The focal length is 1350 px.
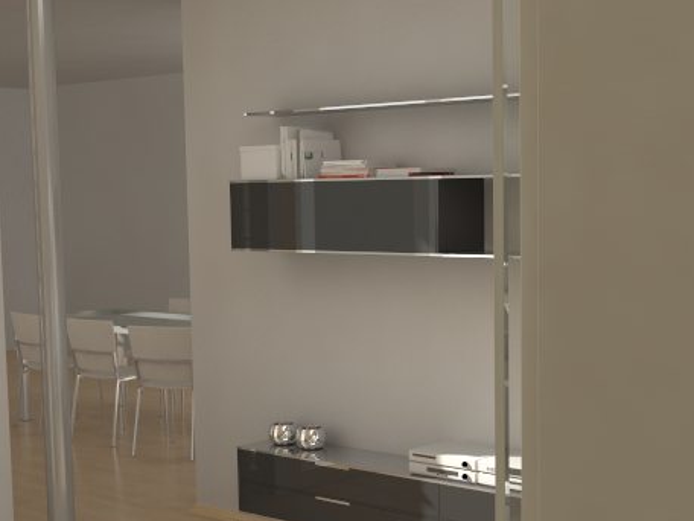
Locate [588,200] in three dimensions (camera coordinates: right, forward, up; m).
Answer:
(0.07, 0.37, 0.02)

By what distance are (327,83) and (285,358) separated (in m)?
1.29

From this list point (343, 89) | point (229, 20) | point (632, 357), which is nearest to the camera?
point (632, 357)

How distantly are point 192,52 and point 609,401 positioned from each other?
21.0 feet

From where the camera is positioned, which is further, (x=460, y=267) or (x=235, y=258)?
(x=235, y=258)

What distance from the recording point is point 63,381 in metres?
6.07

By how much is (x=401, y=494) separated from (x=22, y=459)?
11.8ft

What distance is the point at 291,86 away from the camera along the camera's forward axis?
6183 millimetres

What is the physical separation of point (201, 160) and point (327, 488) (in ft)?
5.99

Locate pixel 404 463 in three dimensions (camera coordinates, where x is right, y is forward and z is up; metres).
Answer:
(0.24, 5.65, -0.86)

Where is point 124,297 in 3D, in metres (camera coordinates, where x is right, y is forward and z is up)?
(-2.20, 13.33, -0.37)

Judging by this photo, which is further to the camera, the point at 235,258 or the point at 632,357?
the point at 235,258

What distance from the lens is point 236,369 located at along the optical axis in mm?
6543

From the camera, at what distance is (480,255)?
5.11m

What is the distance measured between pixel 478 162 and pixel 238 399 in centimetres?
185

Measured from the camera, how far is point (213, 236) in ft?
21.7

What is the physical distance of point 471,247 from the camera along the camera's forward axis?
17.7 feet

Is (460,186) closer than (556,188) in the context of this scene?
No

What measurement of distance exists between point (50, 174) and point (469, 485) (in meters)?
2.32

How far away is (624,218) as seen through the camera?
1.19 feet

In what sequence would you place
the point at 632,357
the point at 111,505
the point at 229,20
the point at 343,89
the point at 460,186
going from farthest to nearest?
the point at 111,505
the point at 229,20
the point at 343,89
the point at 460,186
the point at 632,357

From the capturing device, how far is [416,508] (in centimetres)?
539

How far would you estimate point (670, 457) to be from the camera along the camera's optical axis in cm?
36
